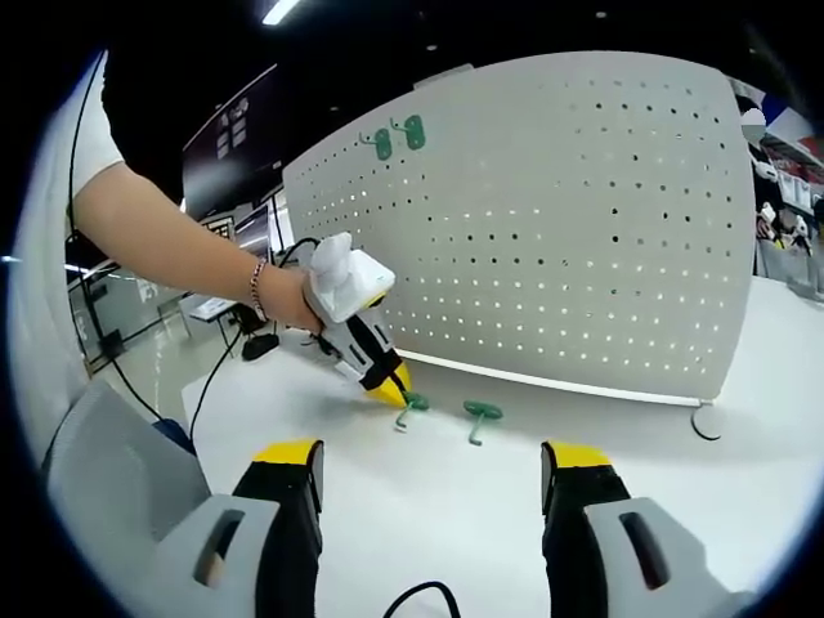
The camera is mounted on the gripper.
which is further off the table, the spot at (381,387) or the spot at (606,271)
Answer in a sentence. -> Of the spot at (381,387) and the spot at (606,271), the spot at (606,271) is higher.
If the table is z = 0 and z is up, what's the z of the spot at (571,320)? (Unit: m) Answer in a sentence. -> The spot at (571,320) is 0.092 metres above the table.
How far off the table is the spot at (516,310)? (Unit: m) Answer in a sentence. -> The spot at (516,310) is 0.097 metres above the table.
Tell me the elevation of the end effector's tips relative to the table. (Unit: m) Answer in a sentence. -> The fingertips are 0.115 metres off the table.
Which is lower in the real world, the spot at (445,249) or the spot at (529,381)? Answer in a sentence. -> The one that's lower is the spot at (529,381).
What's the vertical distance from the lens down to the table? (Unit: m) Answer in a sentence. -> The lens's height over the table is 0.214 metres.
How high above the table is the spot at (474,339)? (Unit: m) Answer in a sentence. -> Relative to the table, the height of the spot at (474,339) is 0.052 metres.
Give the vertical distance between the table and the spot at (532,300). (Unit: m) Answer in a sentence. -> The spot at (532,300) is 0.110 metres above the table.
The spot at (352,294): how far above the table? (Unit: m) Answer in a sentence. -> Measured up from the table, the spot at (352,294) is at 0.155 metres.
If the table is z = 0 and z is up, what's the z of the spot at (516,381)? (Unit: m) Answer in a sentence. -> The spot at (516,381) is 0.000 metres above the table.
